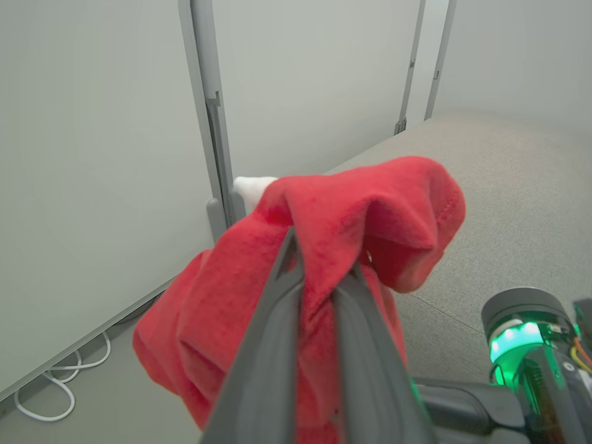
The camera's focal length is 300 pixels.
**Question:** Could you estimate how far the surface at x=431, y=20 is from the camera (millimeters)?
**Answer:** 1171 mm

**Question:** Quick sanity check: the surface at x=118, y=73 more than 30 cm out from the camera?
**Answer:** yes

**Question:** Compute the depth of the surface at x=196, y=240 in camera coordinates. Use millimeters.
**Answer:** 822 mm

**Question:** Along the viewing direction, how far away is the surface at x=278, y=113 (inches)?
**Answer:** 34.1 in

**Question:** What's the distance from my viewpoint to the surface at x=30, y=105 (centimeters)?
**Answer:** 46.7 cm

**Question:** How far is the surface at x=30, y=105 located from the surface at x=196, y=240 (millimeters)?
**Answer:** 444 mm

